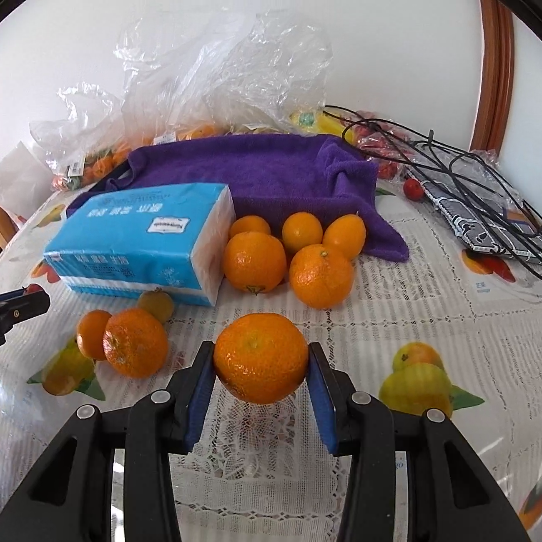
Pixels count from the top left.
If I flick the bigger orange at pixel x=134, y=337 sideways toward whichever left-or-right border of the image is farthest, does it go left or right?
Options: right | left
right
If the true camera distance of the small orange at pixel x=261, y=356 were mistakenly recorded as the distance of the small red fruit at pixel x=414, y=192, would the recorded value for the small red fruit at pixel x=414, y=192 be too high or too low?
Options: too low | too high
too low
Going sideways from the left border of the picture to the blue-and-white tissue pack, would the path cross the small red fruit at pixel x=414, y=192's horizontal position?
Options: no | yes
no
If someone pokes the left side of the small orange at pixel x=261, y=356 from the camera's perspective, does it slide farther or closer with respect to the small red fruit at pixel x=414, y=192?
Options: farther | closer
closer
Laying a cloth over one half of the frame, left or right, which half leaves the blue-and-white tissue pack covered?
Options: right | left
left
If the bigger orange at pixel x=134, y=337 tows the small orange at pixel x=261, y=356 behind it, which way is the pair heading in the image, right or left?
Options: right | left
left
